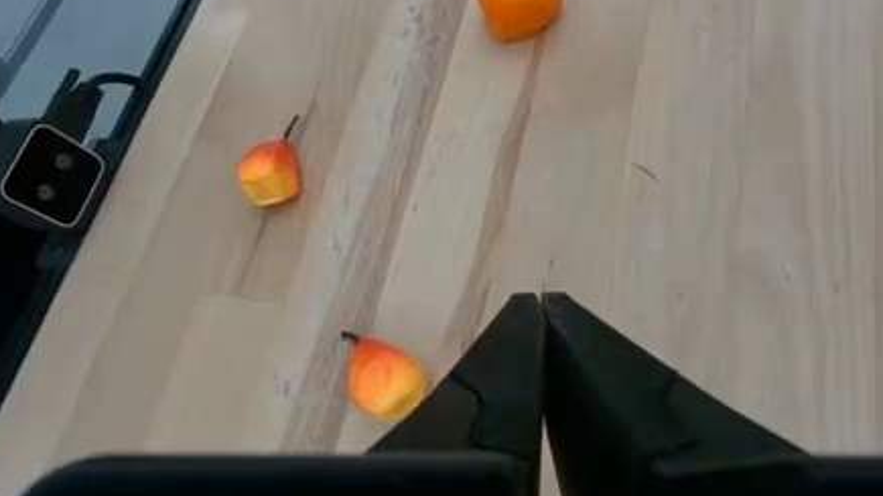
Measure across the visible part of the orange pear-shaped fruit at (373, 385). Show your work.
True size ≈ 2.5 cm
Opposite edges: (361, 410), (393, 346)
Size in pixels = √((393 - 361)² + (410 - 346)²) = 72 px
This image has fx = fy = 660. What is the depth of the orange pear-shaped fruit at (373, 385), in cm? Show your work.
Distance = focal length · true size / size in pixels = 660 · 2.5 / 72 = 22.9 cm
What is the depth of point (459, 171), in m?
0.298
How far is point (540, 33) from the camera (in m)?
0.321
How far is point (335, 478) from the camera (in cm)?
3.4
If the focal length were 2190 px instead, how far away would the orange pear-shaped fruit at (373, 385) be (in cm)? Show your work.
Distance = focal length · true size / size in pixels = 2190 · 2.5 / 72 = 76.0 cm
